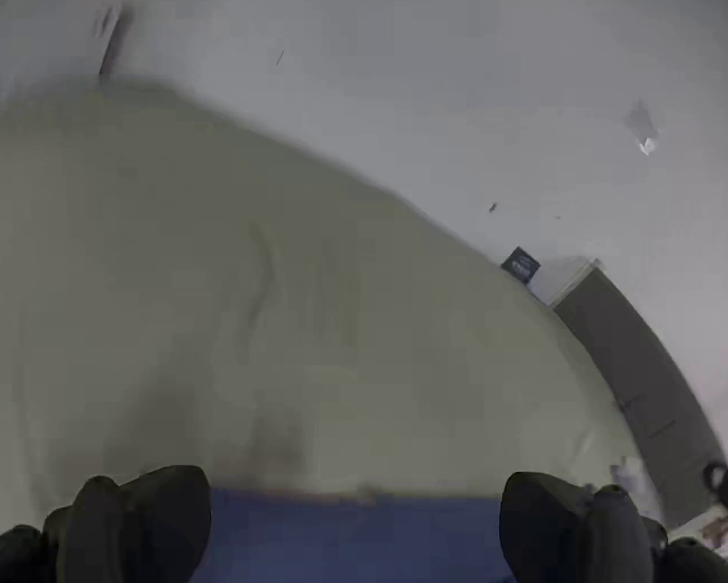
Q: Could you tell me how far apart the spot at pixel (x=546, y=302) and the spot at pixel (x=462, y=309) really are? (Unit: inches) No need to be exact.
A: roughly 40 in
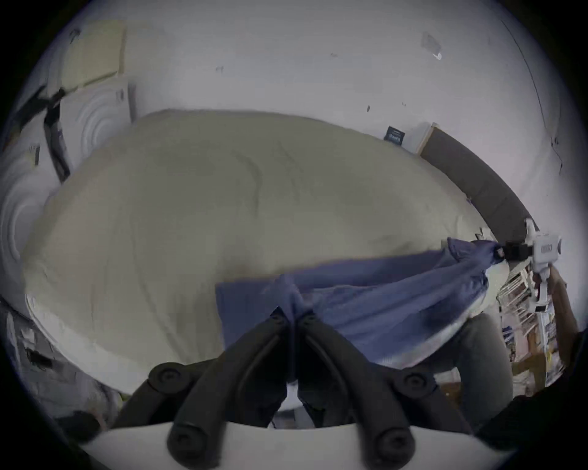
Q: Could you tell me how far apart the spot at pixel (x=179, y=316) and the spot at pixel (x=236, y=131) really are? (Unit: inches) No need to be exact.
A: roughly 22 in
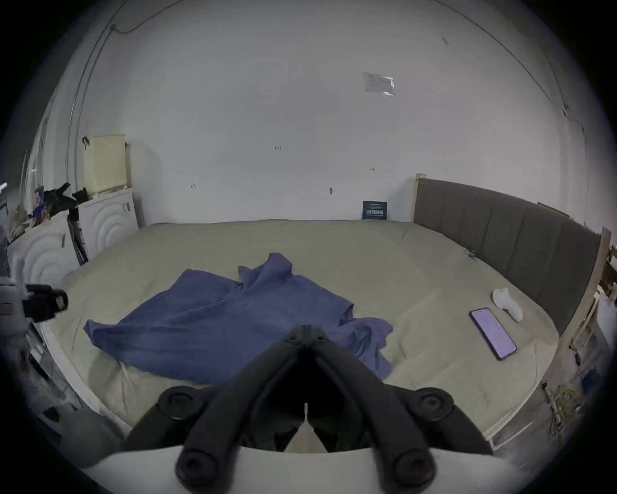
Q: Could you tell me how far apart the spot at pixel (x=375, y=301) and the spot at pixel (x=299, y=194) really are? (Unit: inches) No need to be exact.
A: roughly 35 in
